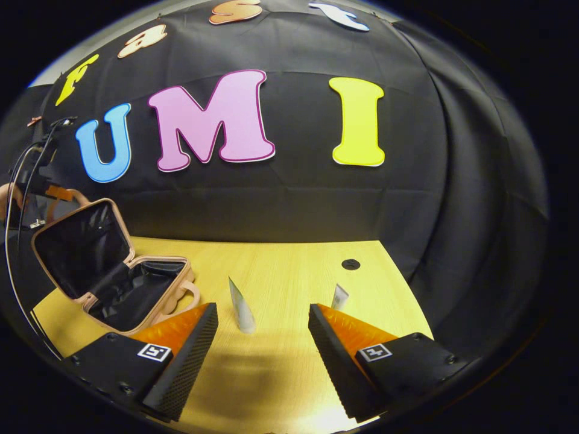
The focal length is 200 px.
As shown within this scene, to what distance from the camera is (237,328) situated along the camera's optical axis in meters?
0.325

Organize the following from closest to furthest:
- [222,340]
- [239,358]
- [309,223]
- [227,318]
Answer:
[239,358] < [222,340] < [227,318] < [309,223]

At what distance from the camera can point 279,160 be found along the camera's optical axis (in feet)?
1.639

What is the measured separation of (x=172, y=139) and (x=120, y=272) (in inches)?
18.35

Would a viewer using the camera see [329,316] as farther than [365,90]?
No

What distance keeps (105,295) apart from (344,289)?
2.076 feet

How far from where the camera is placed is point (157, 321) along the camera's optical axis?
27.0 centimetres

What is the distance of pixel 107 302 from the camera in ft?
0.936

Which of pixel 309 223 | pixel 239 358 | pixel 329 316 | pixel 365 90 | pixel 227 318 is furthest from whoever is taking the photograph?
pixel 309 223

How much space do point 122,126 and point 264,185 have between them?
0.531 m

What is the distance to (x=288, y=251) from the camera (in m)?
0.615

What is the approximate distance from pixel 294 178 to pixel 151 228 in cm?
58.3

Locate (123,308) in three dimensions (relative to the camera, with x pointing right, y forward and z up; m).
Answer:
(-0.412, 0.302, -0.269)

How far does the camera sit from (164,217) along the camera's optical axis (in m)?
0.586

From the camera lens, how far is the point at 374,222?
0.607m

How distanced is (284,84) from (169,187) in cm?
49.0

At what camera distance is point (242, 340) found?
29.5 centimetres

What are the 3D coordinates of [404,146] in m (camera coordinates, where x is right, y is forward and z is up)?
(0.361, 0.480, 0.243)

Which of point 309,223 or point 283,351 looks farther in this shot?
point 309,223

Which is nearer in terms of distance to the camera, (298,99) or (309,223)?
(298,99)

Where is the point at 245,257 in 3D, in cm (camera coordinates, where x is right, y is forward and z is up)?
(-13.9, 59.1, -14.5)

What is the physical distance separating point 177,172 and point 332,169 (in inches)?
17.70

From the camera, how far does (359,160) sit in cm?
50.5
